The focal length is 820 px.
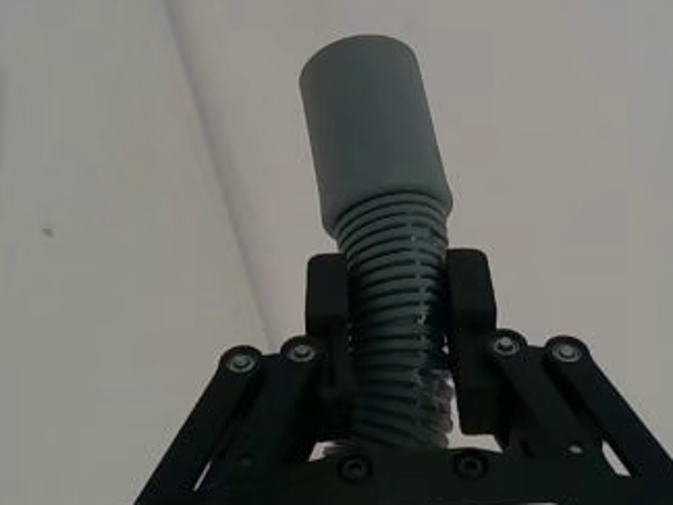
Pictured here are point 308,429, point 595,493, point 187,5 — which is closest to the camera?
point 595,493

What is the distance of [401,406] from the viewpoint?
5.93 inches

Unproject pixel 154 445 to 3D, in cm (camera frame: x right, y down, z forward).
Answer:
(-7.1, 7.5, 32.6)

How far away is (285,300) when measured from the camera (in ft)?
1.42

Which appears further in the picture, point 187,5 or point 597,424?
point 187,5

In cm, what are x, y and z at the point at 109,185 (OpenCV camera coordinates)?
(-9.2, -2.7, 33.2)

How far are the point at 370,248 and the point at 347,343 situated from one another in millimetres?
19

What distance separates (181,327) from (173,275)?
0.074 feet

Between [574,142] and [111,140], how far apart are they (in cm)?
24.8

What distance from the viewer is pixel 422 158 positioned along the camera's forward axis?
16.1 centimetres

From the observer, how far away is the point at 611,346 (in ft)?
1.50

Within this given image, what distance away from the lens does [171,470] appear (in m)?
0.13

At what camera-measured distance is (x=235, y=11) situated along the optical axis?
453mm

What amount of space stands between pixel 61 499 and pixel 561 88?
1.045 feet

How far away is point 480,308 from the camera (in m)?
0.15

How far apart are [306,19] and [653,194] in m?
0.22

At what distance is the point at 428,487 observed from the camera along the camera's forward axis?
114 mm

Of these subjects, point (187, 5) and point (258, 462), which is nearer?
point (258, 462)

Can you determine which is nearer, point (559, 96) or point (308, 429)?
point (308, 429)

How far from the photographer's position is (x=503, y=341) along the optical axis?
0.488 ft

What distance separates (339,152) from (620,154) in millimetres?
317

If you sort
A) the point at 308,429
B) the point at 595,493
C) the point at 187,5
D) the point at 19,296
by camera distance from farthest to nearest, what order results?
1. the point at 187,5
2. the point at 19,296
3. the point at 308,429
4. the point at 595,493

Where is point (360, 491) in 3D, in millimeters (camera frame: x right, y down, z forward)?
(3, 33, 114)
